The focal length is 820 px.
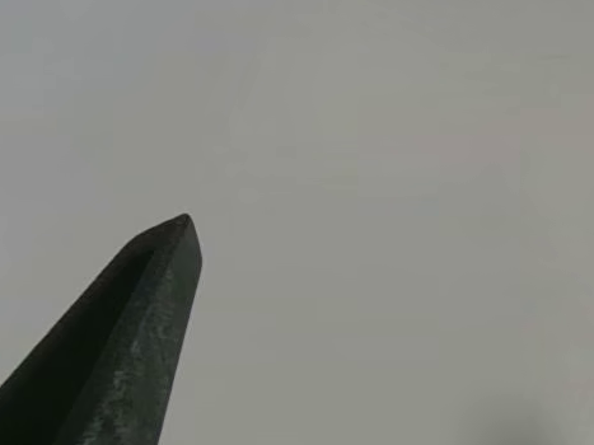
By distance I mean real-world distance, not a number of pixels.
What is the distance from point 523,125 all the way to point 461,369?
103mm

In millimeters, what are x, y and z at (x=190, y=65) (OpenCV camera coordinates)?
(-40, -60, 332)

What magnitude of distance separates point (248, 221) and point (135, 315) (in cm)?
16.6

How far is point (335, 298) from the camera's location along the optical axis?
0.775 feet

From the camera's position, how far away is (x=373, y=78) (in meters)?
0.308

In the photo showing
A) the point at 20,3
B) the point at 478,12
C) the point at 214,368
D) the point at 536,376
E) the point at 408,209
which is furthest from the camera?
the point at 20,3

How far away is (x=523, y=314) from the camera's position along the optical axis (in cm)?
22.1

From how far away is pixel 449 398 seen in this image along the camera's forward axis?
0.206 m

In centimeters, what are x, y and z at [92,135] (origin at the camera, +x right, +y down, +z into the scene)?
(-7.1, -3.0, 30.8)

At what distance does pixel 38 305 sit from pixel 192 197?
57mm

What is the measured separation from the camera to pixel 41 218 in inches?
11.03

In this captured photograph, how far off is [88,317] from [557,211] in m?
0.180

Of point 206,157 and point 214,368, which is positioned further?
point 206,157

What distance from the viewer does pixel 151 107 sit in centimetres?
31.6

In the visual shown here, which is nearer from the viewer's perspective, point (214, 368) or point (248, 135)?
point (214, 368)

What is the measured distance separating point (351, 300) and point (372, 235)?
0.026 m

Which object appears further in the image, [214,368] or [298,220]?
[298,220]

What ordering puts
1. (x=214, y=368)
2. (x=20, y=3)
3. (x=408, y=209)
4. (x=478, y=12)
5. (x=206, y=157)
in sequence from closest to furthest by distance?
(x=214, y=368)
(x=408, y=209)
(x=206, y=157)
(x=478, y=12)
(x=20, y=3)

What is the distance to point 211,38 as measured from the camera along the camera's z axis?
344 mm

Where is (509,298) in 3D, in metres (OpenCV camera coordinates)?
(0.060, 0.021, 0.225)

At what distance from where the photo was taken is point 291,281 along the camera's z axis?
0.800 feet

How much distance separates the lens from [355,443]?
7.95 inches

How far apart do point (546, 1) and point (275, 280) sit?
0.574 ft
